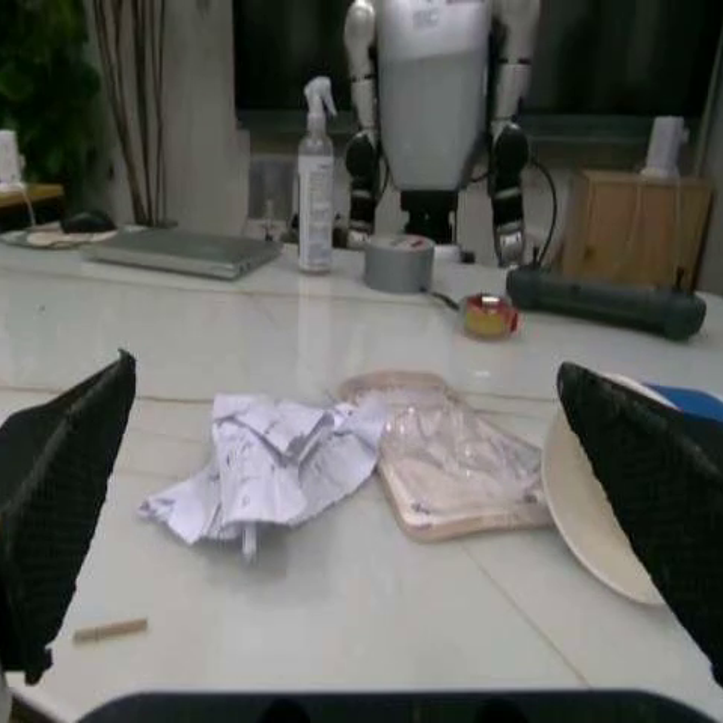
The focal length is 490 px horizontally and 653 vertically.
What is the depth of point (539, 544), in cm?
28.7
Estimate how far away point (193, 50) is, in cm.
263.6
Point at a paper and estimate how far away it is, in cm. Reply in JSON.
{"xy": [289, 458], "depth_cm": 29.0}
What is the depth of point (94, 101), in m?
2.98
